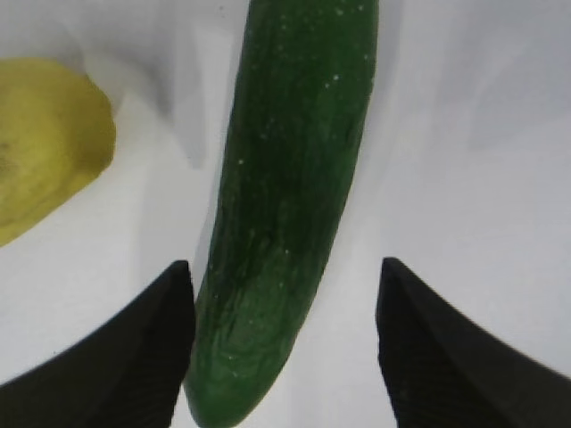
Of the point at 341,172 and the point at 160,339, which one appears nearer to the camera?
the point at 160,339

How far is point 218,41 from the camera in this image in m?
0.155

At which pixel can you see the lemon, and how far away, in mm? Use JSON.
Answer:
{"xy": [45, 144], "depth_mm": 121}

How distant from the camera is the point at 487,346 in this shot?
0.078 metres

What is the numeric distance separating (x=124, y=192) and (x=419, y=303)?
0.119 m

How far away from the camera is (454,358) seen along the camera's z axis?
7.4cm

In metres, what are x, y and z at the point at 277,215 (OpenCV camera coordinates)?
(-0.003, 0.005, 0.131)

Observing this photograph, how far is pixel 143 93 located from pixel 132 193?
38mm

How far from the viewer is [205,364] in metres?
0.143

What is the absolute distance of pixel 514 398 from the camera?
6.2 cm

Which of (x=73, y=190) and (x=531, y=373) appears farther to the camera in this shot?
(x=73, y=190)

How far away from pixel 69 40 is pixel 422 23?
0.124 meters

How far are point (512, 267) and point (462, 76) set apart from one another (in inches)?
3.33

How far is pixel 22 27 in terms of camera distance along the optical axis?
14.9 cm

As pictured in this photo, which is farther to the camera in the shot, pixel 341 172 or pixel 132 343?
pixel 341 172

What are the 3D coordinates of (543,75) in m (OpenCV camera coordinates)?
(0.097, -0.046, 0.166)

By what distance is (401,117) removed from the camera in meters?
0.167

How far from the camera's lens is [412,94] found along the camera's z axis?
0.543 ft
